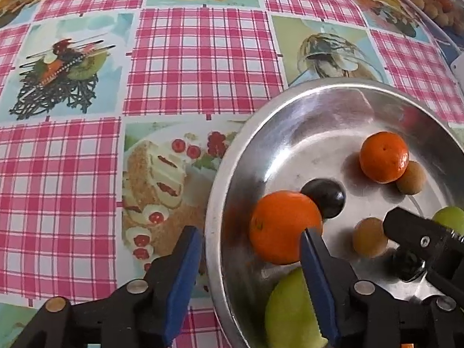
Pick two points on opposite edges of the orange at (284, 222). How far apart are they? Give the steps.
Real size ≈ 4.0 cm
Opposite edges: (258, 254), (307, 196)
Size in pixels = √((307 - 258)² + (254 - 196)²) = 76 px
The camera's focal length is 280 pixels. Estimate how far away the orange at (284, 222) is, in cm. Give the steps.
Distance = focal length × real size / size in pixels = 280 × 4.0 / 76 = 14.7 cm
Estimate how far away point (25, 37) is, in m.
0.196
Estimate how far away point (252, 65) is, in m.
0.224
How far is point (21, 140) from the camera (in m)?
0.159
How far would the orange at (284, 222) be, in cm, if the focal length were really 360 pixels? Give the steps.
Distance = focal length × real size / size in pixels = 360 × 4.0 / 76 = 18.9 cm
